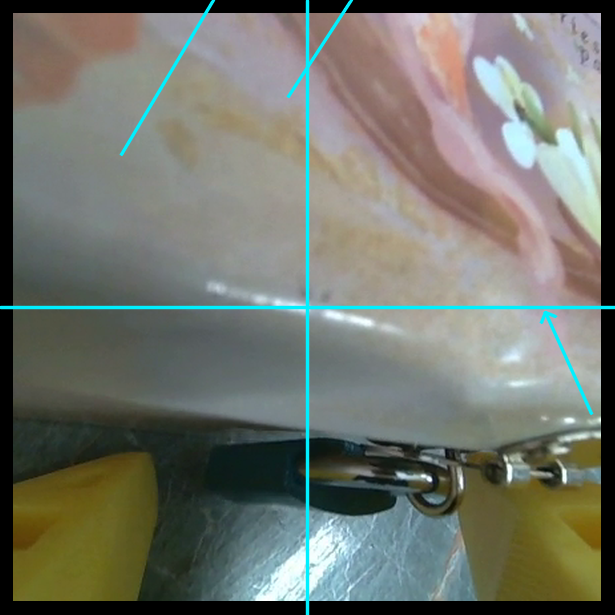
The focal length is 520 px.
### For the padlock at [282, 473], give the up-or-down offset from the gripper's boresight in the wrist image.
Up 1.0 cm.

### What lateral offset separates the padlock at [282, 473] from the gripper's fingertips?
Left 0.4 cm.

